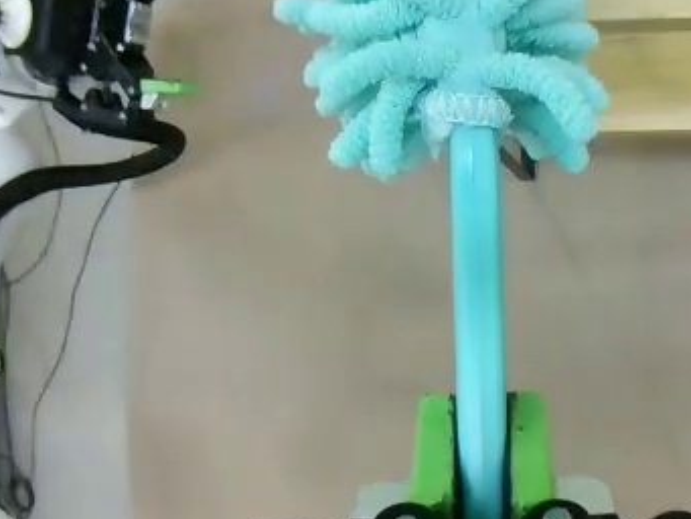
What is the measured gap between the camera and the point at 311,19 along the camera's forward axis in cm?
13.4

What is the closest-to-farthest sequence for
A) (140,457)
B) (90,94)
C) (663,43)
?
(663,43) → (90,94) → (140,457)

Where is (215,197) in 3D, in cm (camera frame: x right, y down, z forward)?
(-12.6, -5.8, 69.8)

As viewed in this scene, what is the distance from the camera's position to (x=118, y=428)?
183.6cm

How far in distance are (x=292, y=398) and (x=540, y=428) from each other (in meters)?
0.55

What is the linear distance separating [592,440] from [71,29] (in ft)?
1.67

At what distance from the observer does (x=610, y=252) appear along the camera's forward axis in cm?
55.3

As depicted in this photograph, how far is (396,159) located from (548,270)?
0.47 meters

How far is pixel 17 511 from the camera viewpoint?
199.2cm

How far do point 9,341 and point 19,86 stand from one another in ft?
5.61

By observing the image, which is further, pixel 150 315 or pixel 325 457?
pixel 150 315

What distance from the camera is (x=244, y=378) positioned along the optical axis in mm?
680

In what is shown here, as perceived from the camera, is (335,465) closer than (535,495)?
No

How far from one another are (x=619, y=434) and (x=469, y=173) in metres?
0.49

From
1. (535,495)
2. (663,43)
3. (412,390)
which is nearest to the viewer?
(535,495)

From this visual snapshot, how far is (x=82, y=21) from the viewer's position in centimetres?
49.7

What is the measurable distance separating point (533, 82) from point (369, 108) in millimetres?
31

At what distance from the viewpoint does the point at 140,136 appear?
0.56 meters

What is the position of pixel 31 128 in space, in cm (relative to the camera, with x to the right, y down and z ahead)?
(-27.3, -10.8, 58.6)

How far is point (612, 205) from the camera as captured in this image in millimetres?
553

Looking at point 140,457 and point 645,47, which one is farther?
point 140,457

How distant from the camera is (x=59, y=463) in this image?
6.316 feet

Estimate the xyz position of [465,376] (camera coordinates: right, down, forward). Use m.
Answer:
(0.021, 0.021, 0.126)
